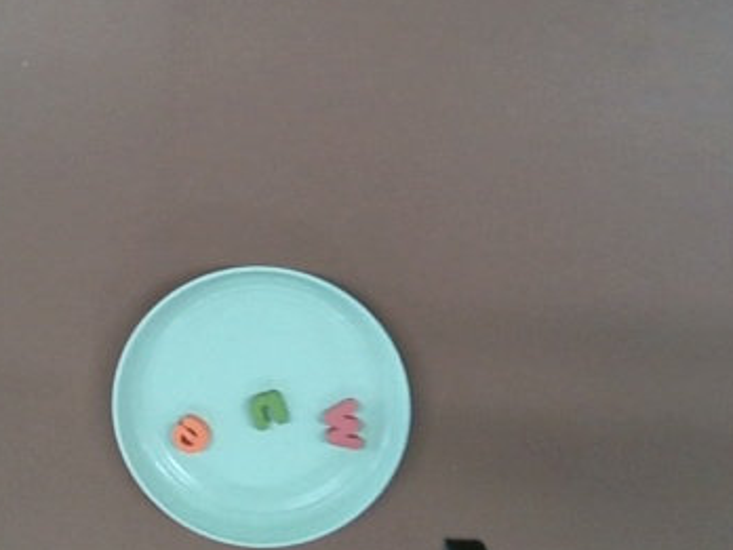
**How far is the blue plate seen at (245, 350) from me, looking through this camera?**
55.7 cm.

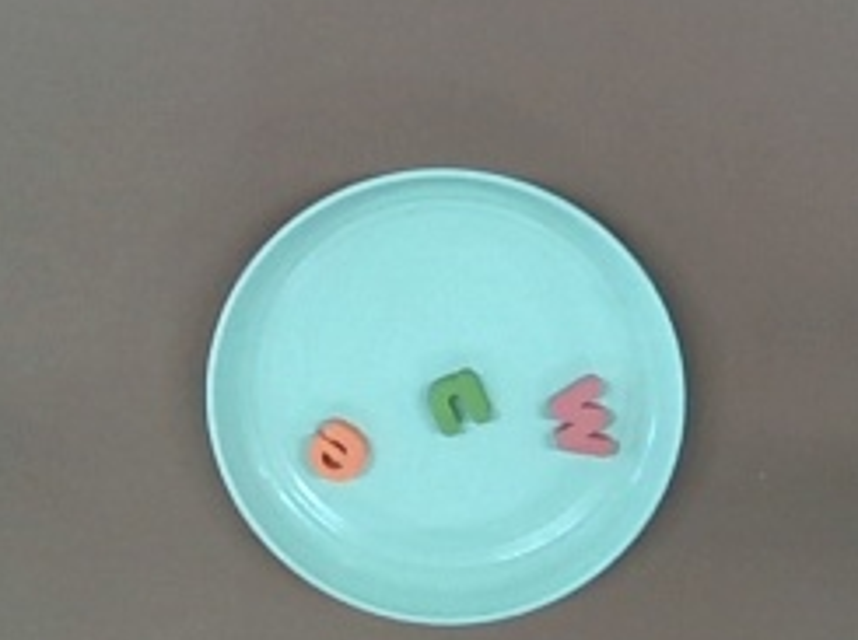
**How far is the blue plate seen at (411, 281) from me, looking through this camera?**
57.3 cm.

